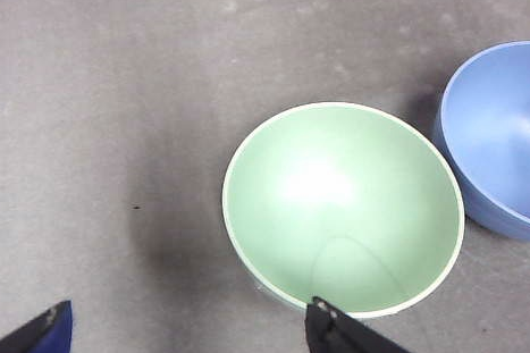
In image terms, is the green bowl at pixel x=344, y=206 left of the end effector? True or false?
False
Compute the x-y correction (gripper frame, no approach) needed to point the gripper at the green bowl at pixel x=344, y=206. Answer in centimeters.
Right by 11.9 cm, down by 6.4 cm
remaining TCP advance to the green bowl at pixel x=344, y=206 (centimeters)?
26.0 cm
